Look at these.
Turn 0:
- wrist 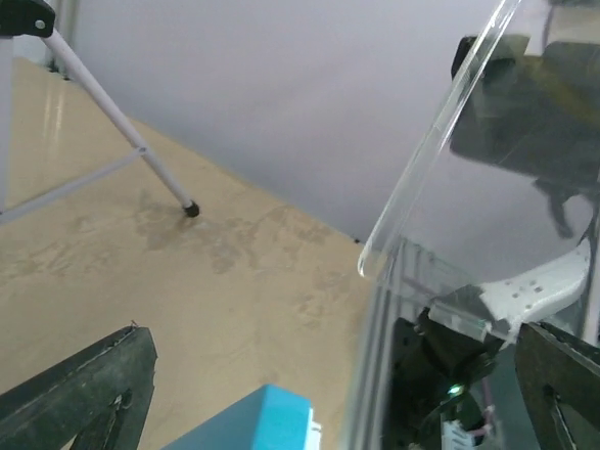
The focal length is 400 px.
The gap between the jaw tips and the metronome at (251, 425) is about 0.113 m.
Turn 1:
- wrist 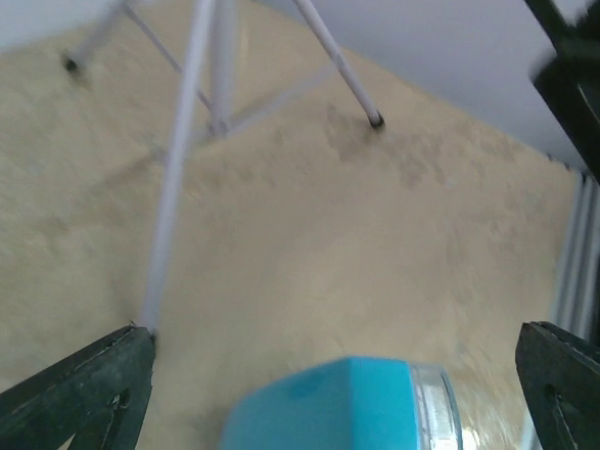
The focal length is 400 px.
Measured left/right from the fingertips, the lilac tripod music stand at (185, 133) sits 0.103 m left.
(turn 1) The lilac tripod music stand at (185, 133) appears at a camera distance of 0.277 m.
